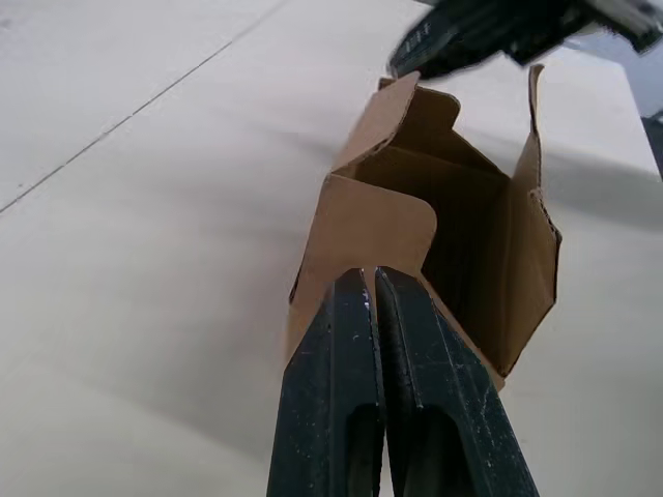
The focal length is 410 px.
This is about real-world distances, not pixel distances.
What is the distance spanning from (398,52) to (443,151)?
0.155 feet

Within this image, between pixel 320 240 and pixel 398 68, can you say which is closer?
pixel 320 240

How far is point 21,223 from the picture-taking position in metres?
0.208

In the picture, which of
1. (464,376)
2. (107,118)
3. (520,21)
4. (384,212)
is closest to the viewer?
(464,376)

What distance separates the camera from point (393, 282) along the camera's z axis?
0.082 metres

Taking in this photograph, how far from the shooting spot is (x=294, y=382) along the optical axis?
0.208 feet

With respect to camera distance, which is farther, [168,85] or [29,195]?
[168,85]

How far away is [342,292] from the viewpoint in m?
0.079

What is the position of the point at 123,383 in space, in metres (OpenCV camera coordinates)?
(-0.081, 0.054, 0.157)

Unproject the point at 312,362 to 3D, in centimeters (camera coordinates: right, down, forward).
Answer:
(-0.3, 1.8, 6.5)

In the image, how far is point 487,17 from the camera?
0.171 metres

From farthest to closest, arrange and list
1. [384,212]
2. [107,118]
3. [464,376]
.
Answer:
[107,118]
[384,212]
[464,376]

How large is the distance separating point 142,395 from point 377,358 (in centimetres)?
12.8

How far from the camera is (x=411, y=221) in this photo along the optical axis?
0.365 feet

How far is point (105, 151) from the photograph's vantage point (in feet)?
0.827

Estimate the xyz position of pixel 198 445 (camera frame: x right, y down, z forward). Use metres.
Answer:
(-0.048, 0.072, 0.145)

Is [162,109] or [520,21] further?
[162,109]

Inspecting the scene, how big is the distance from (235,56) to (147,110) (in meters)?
0.109

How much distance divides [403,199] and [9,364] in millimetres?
163

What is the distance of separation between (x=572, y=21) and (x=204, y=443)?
0.225 meters

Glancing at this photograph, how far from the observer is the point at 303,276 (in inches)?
4.53

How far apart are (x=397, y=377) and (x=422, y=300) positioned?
17 mm

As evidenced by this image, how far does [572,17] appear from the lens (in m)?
0.172
